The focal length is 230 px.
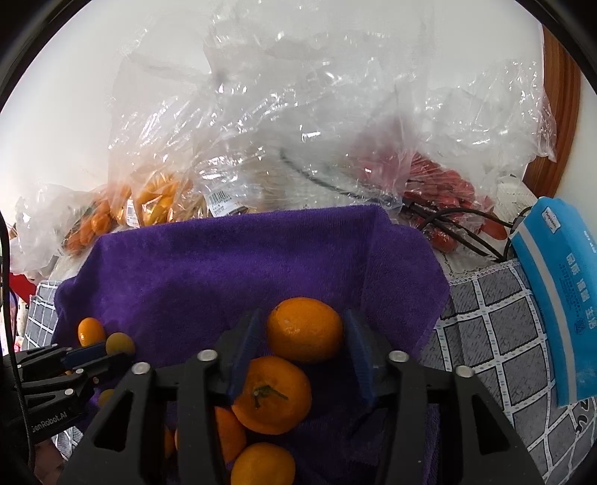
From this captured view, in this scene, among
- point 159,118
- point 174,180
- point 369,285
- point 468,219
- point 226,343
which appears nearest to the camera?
point 226,343

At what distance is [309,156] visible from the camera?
0.512 feet

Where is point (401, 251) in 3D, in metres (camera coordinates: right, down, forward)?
(0.061, -0.002, 0.134)

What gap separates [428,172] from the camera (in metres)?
0.19

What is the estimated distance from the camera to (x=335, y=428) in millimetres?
100

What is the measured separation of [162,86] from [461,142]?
32.9cm

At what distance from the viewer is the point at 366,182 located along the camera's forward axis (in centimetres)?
17.1

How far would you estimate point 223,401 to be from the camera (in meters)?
0.06

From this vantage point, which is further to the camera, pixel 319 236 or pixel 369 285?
pixel 319 236

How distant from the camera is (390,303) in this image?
122 millimetres

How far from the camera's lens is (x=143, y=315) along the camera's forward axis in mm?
167

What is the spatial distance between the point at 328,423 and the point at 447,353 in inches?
3.40

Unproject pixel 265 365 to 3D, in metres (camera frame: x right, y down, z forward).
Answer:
(-0.018, 0.053, 0.099)

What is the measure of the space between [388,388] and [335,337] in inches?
1.66

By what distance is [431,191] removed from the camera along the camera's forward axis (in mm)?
177

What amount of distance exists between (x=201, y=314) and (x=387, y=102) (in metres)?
0.19

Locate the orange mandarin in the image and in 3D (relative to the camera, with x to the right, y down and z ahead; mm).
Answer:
(305,329), at (1, 34, 101)
